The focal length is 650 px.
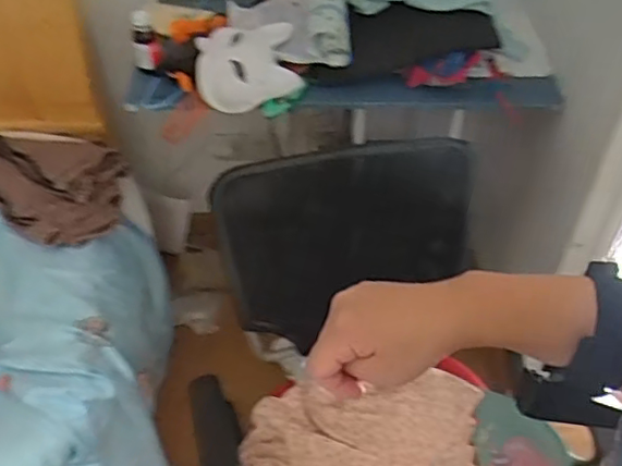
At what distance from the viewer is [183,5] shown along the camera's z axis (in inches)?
58.28

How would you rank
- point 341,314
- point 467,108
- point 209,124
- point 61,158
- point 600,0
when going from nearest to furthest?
point 341,314
point 467,108
point 600,0
point 61,158
point 209,124

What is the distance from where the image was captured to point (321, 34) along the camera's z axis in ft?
3.804

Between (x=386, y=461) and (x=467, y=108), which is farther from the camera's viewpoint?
(x=467, y=108)

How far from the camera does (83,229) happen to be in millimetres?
1362

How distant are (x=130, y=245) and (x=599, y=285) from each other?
3.912ft

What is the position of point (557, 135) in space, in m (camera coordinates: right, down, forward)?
(0.436, -0.172, 1.126)

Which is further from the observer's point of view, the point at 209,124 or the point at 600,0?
the point at 209,124

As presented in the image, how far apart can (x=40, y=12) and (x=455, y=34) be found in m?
0.887

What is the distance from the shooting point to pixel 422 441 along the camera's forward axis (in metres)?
1.055

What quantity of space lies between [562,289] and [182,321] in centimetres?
145.6

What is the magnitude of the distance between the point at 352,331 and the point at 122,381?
0.854 meters

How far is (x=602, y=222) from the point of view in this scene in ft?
3.850

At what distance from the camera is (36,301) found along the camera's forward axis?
1.250 metres

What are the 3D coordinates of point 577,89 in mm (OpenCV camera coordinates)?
(503, -269, 1196)

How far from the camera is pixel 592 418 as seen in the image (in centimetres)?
44.8

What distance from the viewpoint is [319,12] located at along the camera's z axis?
47.78 inches

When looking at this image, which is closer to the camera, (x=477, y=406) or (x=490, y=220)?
(x=477, y=406)

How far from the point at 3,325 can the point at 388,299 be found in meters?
0.982

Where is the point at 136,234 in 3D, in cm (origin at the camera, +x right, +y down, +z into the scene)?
(-39.5, 0.4, 152.0)

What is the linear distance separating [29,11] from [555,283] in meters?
1.368

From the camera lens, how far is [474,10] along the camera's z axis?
1.219 metres

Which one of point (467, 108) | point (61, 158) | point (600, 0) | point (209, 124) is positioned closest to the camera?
point (467, 108)
